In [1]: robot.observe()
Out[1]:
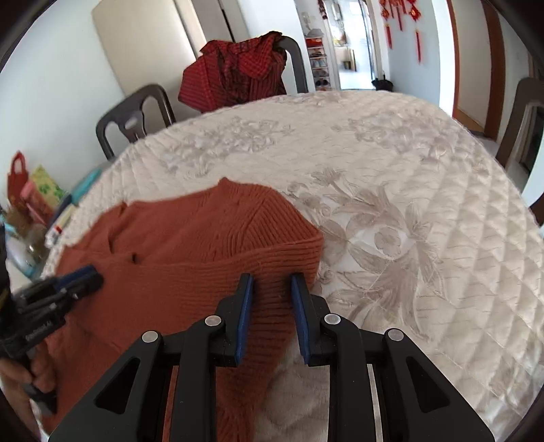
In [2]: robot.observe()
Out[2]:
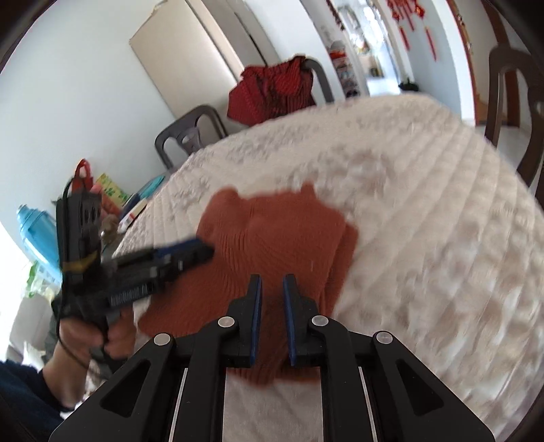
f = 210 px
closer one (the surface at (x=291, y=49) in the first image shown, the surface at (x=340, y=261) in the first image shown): The surface at (x=340, y=261) in the first image shown.
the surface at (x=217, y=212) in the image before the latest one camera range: 17 centimeters.
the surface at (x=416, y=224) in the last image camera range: 14 centimeters.
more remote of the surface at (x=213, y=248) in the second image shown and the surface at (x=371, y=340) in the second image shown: The surface at (x=213, y=248) in the second image shown.
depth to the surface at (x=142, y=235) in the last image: 40 centimeters.
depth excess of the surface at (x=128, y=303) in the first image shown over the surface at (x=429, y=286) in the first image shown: 4 centimeters.
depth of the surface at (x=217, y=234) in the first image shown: 15 centimeters.
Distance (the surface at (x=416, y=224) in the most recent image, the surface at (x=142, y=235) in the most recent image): 48 centimeters.
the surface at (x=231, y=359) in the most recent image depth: 6 centimeters.
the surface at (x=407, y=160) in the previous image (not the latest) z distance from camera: 17 centimeters.
